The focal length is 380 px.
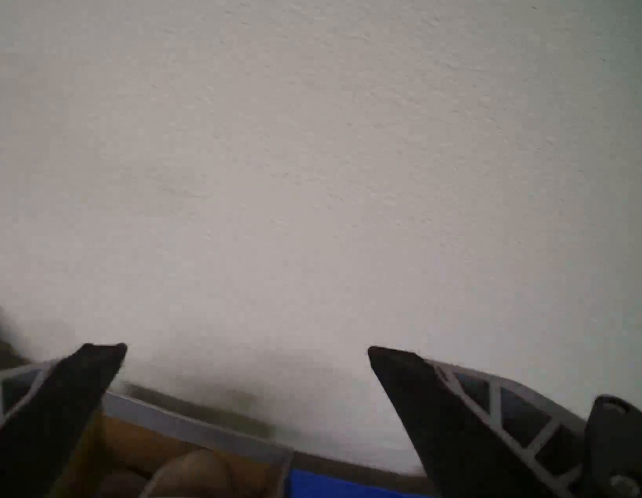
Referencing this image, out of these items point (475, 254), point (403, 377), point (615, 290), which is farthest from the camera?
point (615, 290)

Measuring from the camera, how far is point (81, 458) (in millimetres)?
281

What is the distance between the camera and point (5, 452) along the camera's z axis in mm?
55

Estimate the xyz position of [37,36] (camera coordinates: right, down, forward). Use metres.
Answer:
(-0.181, -0.142, 0.205)

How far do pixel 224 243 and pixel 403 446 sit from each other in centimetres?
31.5

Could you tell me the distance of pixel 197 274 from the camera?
0.304 meters

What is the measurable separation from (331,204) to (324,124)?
0.185ft

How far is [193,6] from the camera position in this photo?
208 millimetres

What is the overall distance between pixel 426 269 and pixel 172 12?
0.253 meters

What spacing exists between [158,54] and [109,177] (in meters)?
0.097

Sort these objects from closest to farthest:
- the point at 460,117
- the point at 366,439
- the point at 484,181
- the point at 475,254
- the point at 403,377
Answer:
1. the point at 403,377
2. the point at 460,117
3. the point at 484,181
4. the point at 475,254
5. the point at 366,439

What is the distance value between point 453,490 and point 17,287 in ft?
1.268

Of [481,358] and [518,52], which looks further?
[481,358]

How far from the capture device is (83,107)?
0.232 meters

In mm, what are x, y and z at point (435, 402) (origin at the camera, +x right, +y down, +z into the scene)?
(26, 34, 86)

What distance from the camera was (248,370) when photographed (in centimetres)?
36.3

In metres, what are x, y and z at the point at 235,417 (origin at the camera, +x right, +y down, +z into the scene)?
(-0.088, 0.185, 0.400)

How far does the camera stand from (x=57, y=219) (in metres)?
0.273

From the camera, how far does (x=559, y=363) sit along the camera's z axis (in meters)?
0.370

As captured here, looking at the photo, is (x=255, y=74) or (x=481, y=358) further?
(x=481, y=358)

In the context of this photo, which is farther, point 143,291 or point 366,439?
point 366,439

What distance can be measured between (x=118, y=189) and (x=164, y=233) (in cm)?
4.8

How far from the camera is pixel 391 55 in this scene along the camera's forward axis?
0.230 metres
